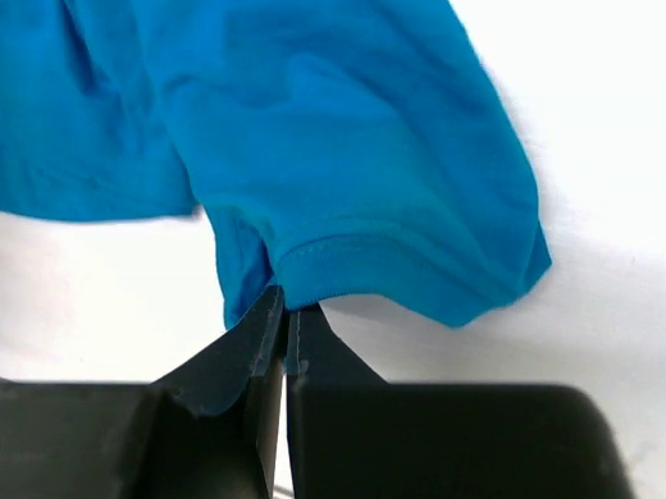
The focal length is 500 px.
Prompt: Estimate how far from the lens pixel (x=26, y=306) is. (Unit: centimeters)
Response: 31.3 centimeters

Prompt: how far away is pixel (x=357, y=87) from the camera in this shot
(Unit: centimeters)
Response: 19.1 centimeters

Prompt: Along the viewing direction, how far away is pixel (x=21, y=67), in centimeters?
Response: 26.1 centimeters

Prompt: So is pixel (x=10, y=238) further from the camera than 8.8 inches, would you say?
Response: yep

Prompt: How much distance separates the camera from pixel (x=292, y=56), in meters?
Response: 0.193 meters

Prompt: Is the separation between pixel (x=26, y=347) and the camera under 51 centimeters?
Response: yep

